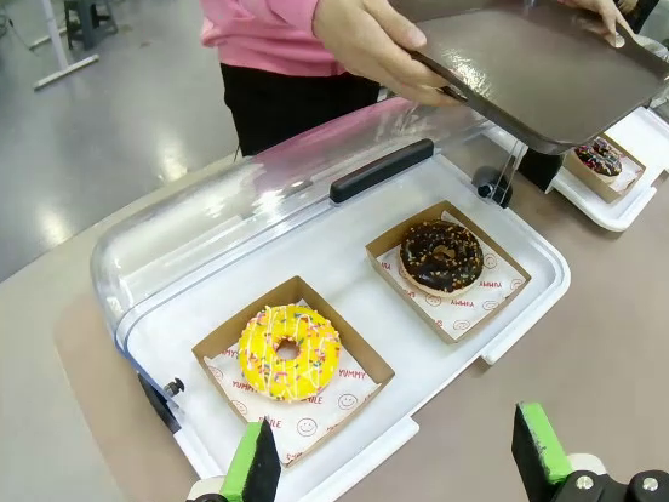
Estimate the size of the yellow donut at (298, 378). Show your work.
Physical size ~ 9.3 cm
Edges: (239, 352), (339, 352)
Size in pixels = 339 - 239 = 100 px
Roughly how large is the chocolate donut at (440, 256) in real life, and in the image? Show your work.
Physical size ~ 9.3 cm
Edges: (400, 258), (482, 258)
Size in pixels = 482 - 400 = 82 px
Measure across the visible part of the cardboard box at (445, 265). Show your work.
Physical size ~ 14.6 cm
Edges: (402, 222), (494, 314)
Size in pixels = sqrt((494 - 402)**2 + (314 - 222)**2) = 130 px
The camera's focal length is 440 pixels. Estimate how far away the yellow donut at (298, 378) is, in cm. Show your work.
Depth = focal length * physical size / size in pixels = 440 * 9.3 / 100 = 40.9 cm
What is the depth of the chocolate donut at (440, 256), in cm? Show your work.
Depth = focal length * physical size / size in pixels = 440 * 9.3 / 82 = 49.9 cm
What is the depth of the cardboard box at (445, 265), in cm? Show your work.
Depth = focal length * physical size / size in pixels = 440 * 14.6 / 130 = 49.4 cm
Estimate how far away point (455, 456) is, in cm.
39.4
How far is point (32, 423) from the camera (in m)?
0.36
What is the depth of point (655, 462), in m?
0.41
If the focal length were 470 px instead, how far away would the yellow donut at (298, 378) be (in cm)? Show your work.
Depth = focal length * physical size / size in pixels = 470 * 9.3 / 100 = 43.7 cm
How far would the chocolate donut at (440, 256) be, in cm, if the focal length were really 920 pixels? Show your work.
Depth = focal length * physical size / size in pixels = 920 * 9.3 / 82 = 104.3 cm
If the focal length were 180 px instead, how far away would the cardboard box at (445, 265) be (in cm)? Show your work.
Depth = focal length * physical size / size in pixels = 180 * 14.6 / 130 = 20.2 cm
